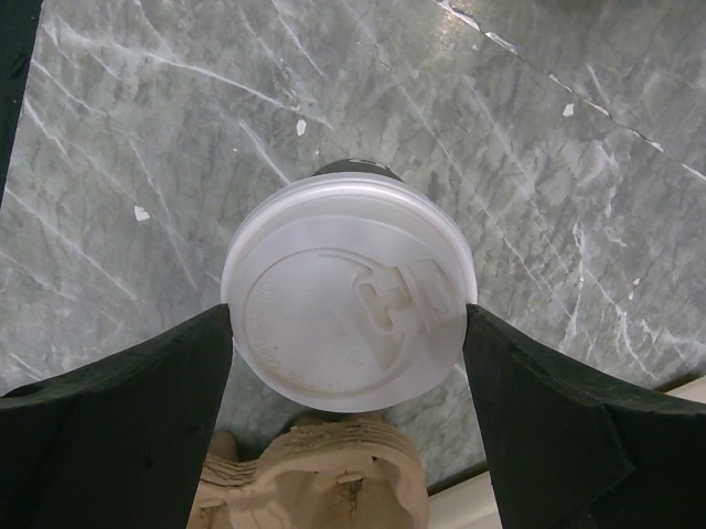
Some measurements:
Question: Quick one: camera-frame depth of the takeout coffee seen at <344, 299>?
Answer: That's 141 mm.

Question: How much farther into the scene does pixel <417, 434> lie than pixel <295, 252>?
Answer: Looks like 191 mm.

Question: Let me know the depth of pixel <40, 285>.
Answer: Depth: 268 mm.

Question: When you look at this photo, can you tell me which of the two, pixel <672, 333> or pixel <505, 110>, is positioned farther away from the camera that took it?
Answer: pixel <672, 333>

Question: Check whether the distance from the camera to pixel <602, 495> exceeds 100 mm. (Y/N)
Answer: N

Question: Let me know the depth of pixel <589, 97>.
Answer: 227 mm from the camera.

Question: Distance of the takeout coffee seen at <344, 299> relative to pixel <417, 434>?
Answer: Estimated: 224 mm.

